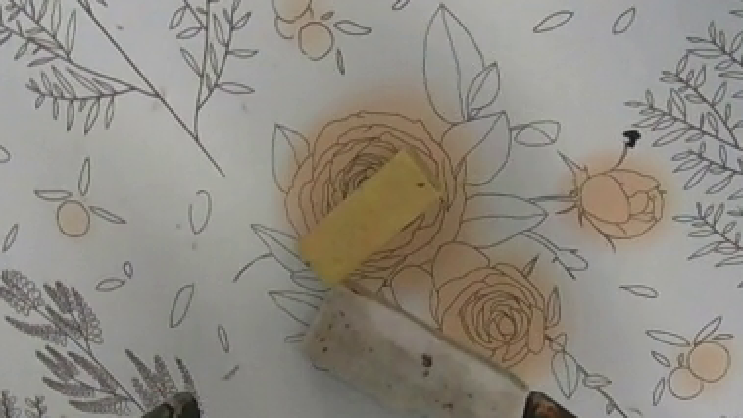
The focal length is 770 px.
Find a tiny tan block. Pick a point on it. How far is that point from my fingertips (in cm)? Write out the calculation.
Where the fingertips would meet: pixel (358, 410), depth ≈ 14.9 cm
Tiny tan block: pixel (389, 203), depth ≈ 16.3 cm
Forward = object depth - fingertip depth = 16.3 - 14.9 = 1.4 cm
Right of the fingertips ≈ 0.6 cm
Down from the fingertips ≈ -4.2 cm
Distance = sqrt(forward^2 + right^2 + down^2) = sqrt(1.4^2 + 0.6^2 + (-4.2)^2) = 4.5 cm
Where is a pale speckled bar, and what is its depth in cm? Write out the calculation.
Location: (361, 340)
Edges: (402, 410), (442, 336)
Size in pixels = sqrt((442 - 402)^2 + (410 - 336)^2) = 84 px
Physical size ≈ 2.0 cm
Distance = focal length * physical size / size in pixels = 770 * 2.0 / 84 = 18.3 cm
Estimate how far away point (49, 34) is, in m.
0.184
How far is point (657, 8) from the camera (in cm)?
16.6
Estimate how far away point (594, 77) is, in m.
0.172
